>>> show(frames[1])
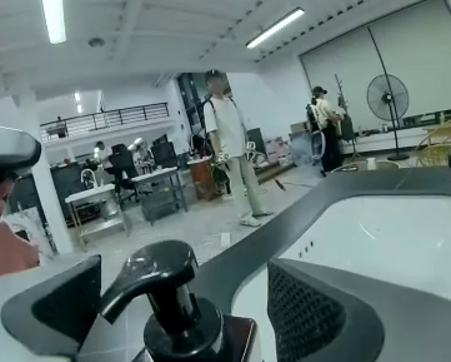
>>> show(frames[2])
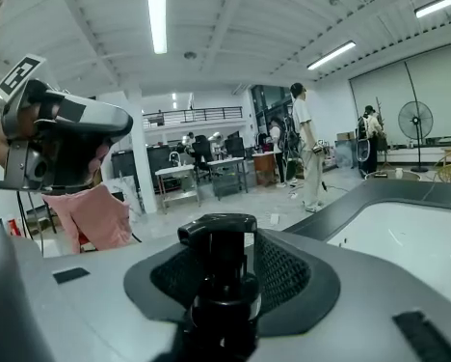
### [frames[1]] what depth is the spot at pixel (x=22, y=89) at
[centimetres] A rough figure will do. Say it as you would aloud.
one hundred fifty-eight centimetres

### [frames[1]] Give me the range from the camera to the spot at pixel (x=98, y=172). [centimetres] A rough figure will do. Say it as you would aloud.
two hundred sixty-three centimetres

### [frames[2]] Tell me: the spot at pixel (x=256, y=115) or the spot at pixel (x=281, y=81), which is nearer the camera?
the spot at pixel (x=281, y=81)

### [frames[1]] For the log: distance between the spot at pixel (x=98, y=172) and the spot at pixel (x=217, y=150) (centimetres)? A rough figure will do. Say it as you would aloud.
two hundred thirteen centimetres

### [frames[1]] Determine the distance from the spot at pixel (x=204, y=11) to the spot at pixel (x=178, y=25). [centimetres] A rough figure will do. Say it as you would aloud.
forty-five centimetres

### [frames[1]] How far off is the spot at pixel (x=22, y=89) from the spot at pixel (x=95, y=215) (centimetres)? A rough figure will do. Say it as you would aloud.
two hundred forty-one centimetres

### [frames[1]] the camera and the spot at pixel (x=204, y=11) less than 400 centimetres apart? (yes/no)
yes

